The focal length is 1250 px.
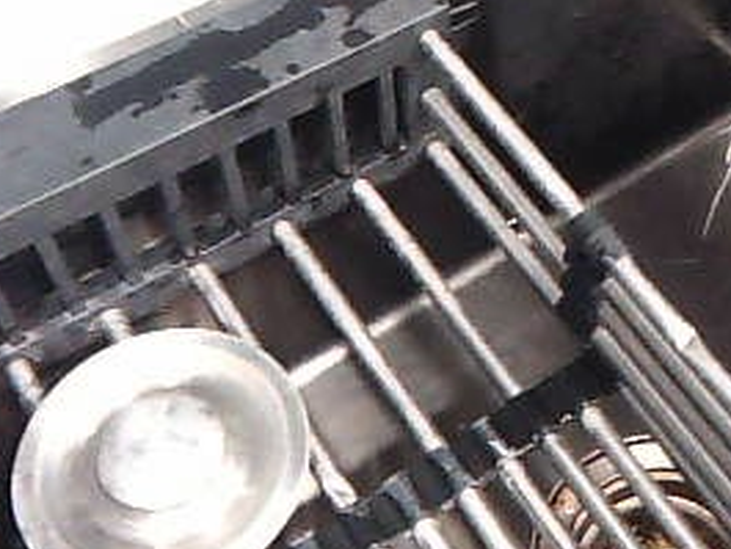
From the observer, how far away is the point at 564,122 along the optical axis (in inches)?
21.84

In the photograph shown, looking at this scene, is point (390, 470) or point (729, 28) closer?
point (390, 470)

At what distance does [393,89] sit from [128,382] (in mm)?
128

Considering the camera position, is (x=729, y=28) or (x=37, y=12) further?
(x=729, y=28)

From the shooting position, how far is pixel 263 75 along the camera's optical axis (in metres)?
0.401

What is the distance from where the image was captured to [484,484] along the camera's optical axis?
1.331 feet

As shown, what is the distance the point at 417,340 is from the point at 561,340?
5.0 centimetres

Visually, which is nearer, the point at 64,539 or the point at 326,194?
the point at 64,539

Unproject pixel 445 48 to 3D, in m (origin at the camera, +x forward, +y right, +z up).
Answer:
(0.412, 0.026, 0.075)

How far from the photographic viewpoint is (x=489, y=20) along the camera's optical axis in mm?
473

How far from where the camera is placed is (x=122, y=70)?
15.90 inches

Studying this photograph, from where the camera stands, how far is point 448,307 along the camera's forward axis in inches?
17.04

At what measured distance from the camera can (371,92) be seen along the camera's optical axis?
1.412 ft

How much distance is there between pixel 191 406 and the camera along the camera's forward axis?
1.326 ft

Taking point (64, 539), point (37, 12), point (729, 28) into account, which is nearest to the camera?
point (64, 539)

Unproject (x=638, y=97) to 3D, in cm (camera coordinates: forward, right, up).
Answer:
(57.3, 12.7, 8.2)

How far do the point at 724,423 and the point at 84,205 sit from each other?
200 millimetres

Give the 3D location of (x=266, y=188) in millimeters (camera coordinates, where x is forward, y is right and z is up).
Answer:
(441, -34, 30)

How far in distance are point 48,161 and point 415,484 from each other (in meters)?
0.148

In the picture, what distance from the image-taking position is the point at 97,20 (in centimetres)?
42.7

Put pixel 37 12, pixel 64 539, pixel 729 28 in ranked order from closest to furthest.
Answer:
pixel 64 539, pixel 37 12, pixel 729 28

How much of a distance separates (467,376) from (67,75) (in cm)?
16.3

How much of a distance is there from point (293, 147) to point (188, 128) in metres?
0.049
